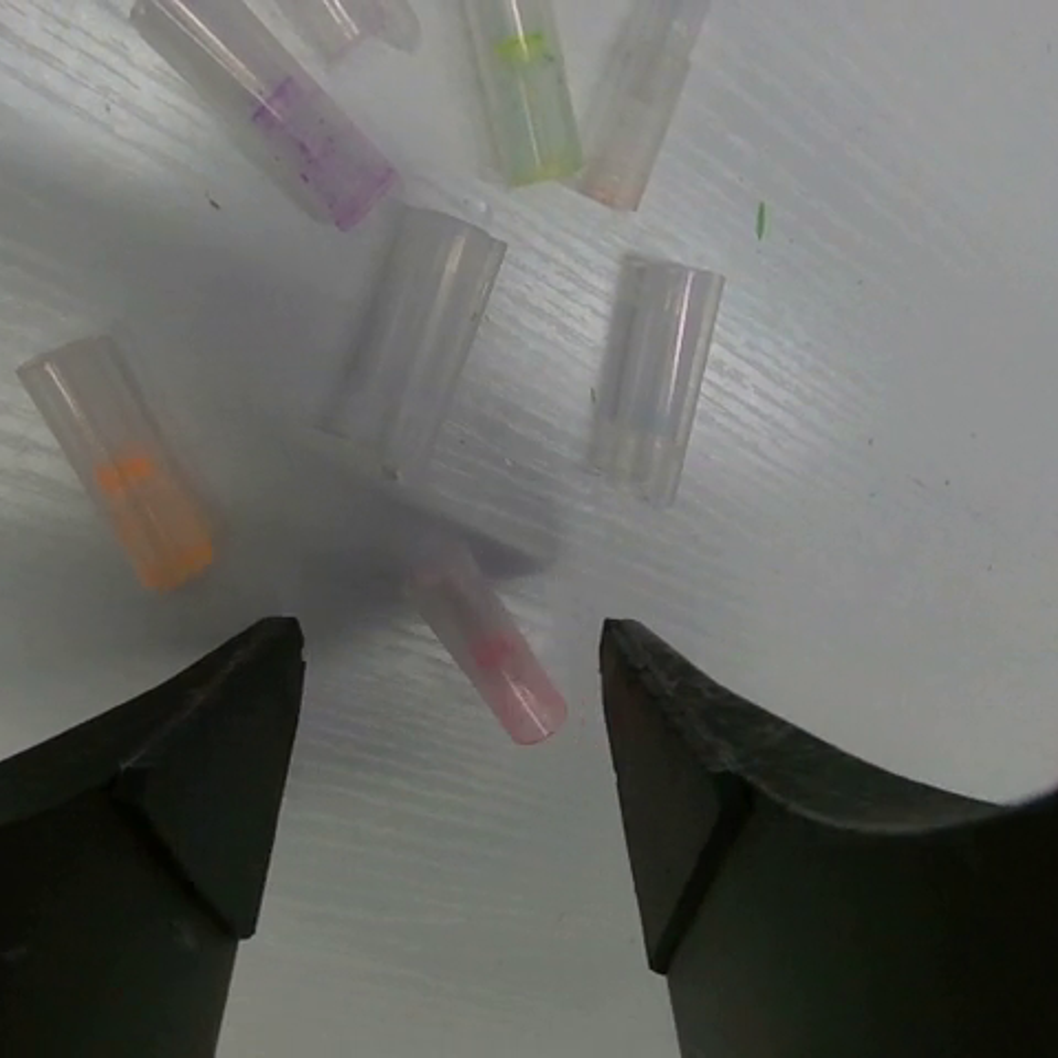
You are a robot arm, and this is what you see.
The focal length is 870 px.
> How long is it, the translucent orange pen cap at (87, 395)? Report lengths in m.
0.040 m.
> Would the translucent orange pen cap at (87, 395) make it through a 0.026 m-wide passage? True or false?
True.
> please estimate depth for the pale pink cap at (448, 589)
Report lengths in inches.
6.2 in.
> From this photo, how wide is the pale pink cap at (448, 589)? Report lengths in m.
0.013 m.
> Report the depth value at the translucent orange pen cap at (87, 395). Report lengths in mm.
130 mm.
